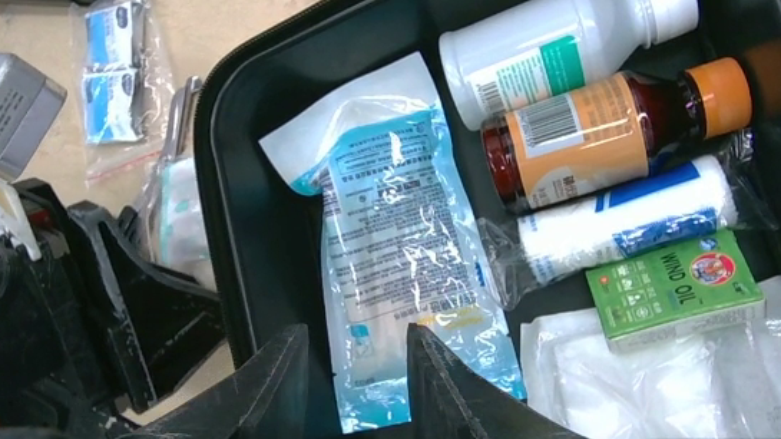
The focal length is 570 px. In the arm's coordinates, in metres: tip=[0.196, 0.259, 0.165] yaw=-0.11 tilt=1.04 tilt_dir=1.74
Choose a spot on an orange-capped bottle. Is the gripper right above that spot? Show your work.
Orange-capped bottle: at (579, 142)
Going straight down, the gripper lands at: (480, 332)
Error right in the picture ≈ 0.051 m
Error up in the picture ≈ 0.074 m
Picture right, in the arm's axes = (cos(yaw), sin(yaw)) = (cos(-0.11), sin(-0.11)) = (0.994, -0.110)
Picture up, in the arm's axes = (-sin(yaw), cos(yaw)) = (0.110, 0.994)
Move = error right × picture right + error up × picture up = 0.051 × (0.994, -0.110) + 0.074 × (0.110, 0.994) = (0.059, 0.068) m
New position = tip + move = (0.196, 0.259) + (0.059, 0.068) = (0.255, 0.327) m
Distance to move = √(0.059² + 0.068²) = 0.090 m
Lined up (within 0.02 m)? 0.090 ≥ 0.02, so no
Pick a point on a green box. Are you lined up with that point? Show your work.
Green box: at (694, 286)
Going straight down, the gripper lands at: (480, 332)
Error right in the picture ≈ 0.090 m
Error up in the picture ≈ 0.018 m
Picture right, in the arm's axes = (cos(yaw), sin(yaw)) = (cos(-0.11), sin(-0.11)) = (0.994, -0.110)
Picture up, in the arm's axes = (-sin(yaw), cos(yaw)) = (0.110, 0.994)
Move = error right × picture right + error up × picture up = 0.090 × (0.994, -0.110) + 0.018 × (0.110, 0.994) = (0.091, 0.008) m
New position = tip + move = (0.196, 0.259) + (0.091, 0.008) = (0.287, 0.267) m
Distance to move = √(0.091² + 0.008²) = 0.091 m
Lined up (within 0.02 m)? 0.091 ≥ 0.02, so no
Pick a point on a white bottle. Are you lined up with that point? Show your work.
White bottle: at (569, 38)
Going straight down, the gripper lands at: (480, 332)
Error right in the picture ≈ 0.049 m
Error up in the picture ≈ 0.117 m
Picture right, in the arm's axes = (cos(yaw), sin(yaw)) = (cos(-0.11), sin(-0.11)) = (0.994, -0.110)
Picture up, in the arm's axes = (-sin(yaw), cos(yaw)) = (0.110, 0.994)
Move = error right × picture right + error up × picture up = 0.049 × (0.994, -0.110) + 0.117 × (0.110, 0.994) = (0.062, 0.111) m
New position = tip + move = (0.196, 0.259) + (0.062, 0.111) = (0.258, 0.370) m
Distance to move = √(0.062² + 0.111²) = 0.127 m
Lined up (within 0.02 m)? 0.127 ≥ 0.02, so no
